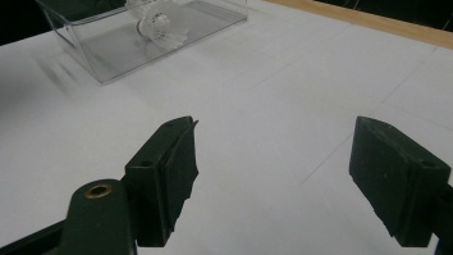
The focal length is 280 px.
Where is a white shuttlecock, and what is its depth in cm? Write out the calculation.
Position in the image: (163, 24)
Edge pixels: (154, 42), (178, 6)
Size in the image = √((178 - 154)² + (42 - 6)²) = 43 px
Real size ≈ 5.5 cm
Distance from the camera = focal length · real size / size in the image = 280 · 5.5 / 43 = 35.8 cm
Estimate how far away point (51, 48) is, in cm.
41.9
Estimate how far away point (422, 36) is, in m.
0.407
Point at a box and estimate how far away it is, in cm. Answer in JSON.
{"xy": [105, 35], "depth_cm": 30.4}
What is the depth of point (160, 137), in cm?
8.5
